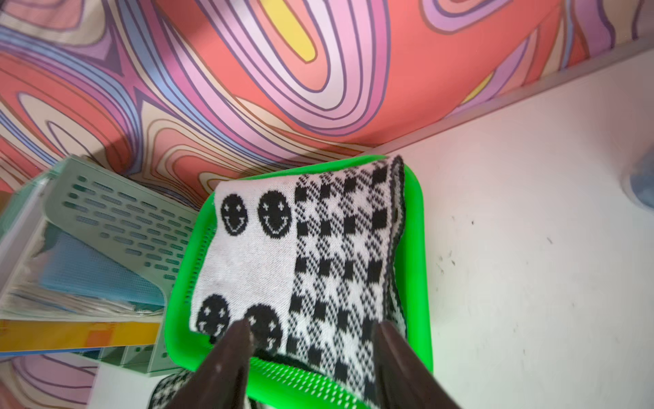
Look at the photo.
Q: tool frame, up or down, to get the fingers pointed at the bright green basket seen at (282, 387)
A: down
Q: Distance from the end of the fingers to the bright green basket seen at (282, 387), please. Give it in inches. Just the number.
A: 8.0
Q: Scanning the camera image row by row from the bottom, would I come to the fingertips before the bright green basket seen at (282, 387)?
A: no
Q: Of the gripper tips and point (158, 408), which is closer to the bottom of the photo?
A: point (158, 408)
